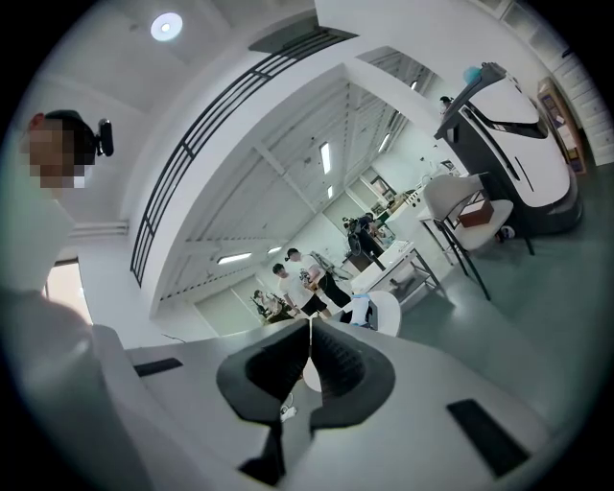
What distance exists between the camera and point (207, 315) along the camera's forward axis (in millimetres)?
3472

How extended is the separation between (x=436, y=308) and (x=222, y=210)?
3.352 metres

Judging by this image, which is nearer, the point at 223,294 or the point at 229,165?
the point at 229,165

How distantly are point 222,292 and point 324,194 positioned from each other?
17.483 ft

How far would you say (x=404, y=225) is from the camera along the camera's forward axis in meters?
3.453

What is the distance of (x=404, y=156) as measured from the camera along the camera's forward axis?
4.998 metres

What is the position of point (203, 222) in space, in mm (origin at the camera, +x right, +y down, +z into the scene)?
(-1856, -442, 2229)

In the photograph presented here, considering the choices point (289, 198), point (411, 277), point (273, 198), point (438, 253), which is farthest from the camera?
point (289, 198)

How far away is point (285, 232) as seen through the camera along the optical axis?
633.1 centimetres

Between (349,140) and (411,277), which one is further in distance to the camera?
(349,140)

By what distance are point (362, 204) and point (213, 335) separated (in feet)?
23.102

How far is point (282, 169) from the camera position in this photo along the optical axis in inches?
95.77

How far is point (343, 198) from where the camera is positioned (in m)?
6.021

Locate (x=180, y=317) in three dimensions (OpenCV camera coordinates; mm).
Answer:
(-3269, 1816, 2776)

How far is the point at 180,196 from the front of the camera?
150.2cm

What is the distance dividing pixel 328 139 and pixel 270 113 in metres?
2.212

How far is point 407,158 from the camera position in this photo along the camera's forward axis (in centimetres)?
497.4

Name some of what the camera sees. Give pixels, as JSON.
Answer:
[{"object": "table", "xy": [389, 312]}]
